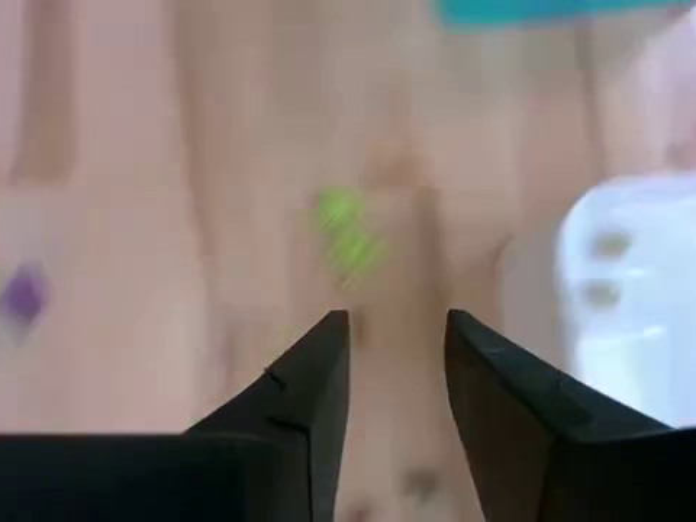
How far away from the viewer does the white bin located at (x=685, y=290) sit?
24.4 cm.
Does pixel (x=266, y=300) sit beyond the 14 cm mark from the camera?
Yes.
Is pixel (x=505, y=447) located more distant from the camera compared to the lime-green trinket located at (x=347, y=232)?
No.
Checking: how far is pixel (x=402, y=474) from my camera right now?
23.2 cm.
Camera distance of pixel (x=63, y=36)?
23.7 cm.
